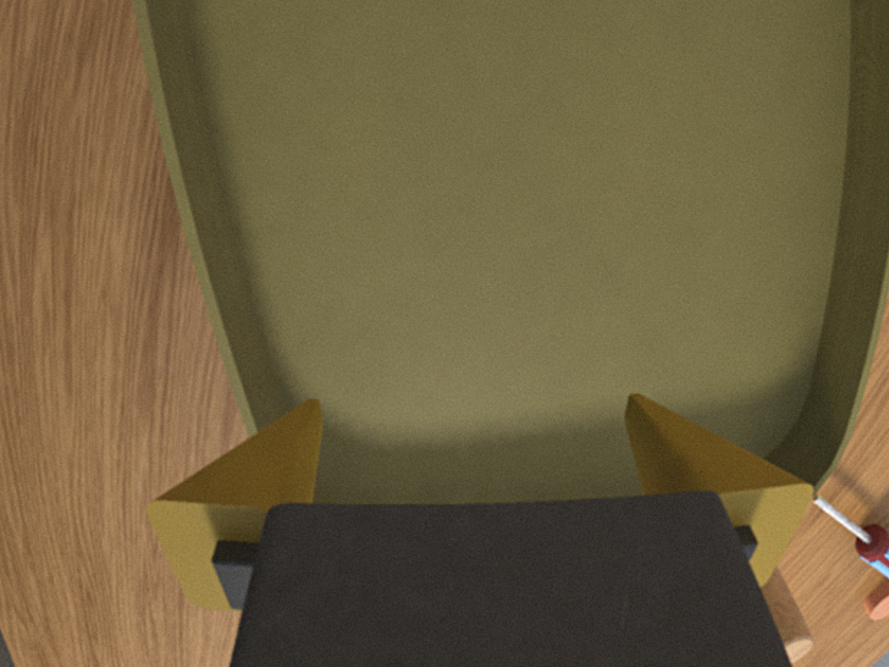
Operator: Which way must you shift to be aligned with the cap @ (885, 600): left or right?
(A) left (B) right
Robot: (B)
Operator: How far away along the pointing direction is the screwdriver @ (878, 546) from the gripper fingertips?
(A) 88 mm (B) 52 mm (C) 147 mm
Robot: (B)
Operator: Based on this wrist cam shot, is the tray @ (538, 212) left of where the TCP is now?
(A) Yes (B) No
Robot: (B)
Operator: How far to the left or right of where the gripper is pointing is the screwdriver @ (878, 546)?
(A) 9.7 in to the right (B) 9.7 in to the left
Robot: (A)
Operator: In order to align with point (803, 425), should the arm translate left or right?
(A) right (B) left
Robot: (A)
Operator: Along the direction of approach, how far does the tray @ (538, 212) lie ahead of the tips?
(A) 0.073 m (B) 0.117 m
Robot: (A)
